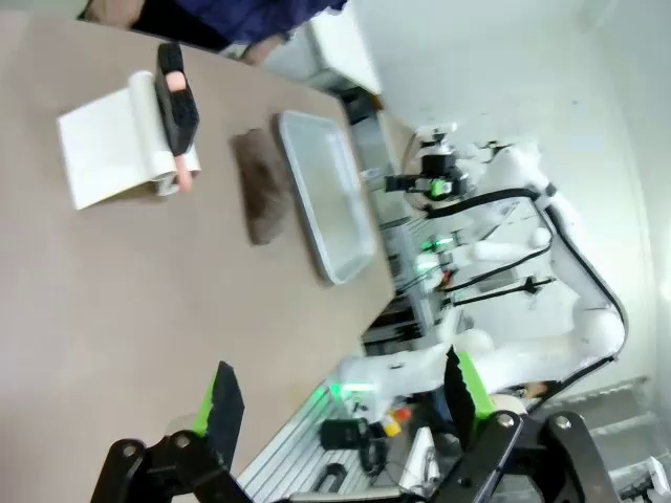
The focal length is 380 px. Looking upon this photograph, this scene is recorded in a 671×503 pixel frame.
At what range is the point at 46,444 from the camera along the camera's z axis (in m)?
0.226

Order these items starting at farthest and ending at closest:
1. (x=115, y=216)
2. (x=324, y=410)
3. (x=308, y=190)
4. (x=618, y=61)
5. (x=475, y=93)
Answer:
1. (x=475, y=93)
2. (x=618, y=61)
3. (x=324, y=410)
4. (x=308, y=190)
5. (x=115, y=216)

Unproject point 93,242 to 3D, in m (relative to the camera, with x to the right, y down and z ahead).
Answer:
(-0.248, -0.029, 0.320)

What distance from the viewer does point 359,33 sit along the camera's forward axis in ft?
5.046

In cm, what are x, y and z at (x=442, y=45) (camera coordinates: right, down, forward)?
(103.3, -233.3, 334.0)

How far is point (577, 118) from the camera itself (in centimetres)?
295.6

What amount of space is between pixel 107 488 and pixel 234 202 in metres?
0.500

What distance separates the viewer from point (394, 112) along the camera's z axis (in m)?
3.811

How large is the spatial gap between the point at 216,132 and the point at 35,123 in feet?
0.962

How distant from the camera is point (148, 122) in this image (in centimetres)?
30.1

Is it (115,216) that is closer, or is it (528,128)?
(115,216)

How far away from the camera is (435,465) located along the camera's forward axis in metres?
1.251

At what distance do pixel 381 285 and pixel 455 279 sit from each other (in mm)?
1341

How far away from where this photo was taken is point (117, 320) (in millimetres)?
331

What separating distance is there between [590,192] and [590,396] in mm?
2191

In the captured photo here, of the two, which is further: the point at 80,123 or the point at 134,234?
the point at 134,234

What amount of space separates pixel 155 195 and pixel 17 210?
0.178 m

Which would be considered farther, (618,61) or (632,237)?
(632,237)

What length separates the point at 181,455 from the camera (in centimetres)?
9.2

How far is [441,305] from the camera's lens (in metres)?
2.488

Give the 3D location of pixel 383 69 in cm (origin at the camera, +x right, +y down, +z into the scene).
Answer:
(43.9, -219.8, 370.9)

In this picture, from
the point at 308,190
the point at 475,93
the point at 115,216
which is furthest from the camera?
the point at 475,93

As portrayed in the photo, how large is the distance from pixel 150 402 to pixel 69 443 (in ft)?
0.345
